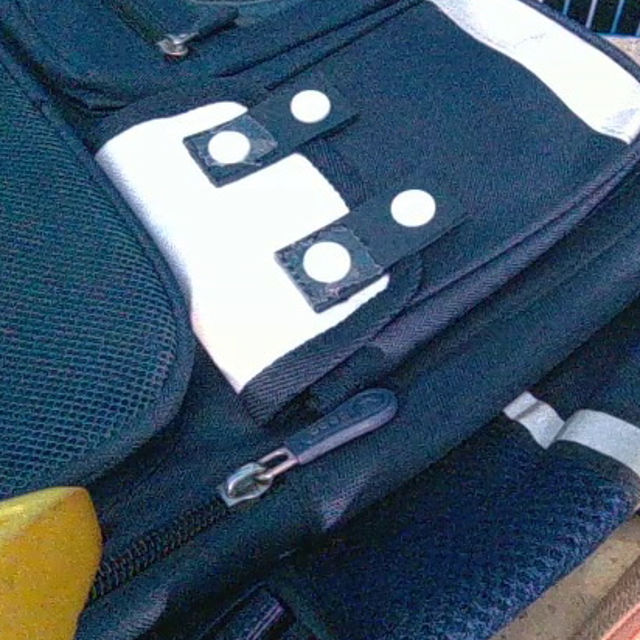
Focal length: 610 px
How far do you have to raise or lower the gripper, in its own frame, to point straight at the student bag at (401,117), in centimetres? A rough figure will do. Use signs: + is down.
-3
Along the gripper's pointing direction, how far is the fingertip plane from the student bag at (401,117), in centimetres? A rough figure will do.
16
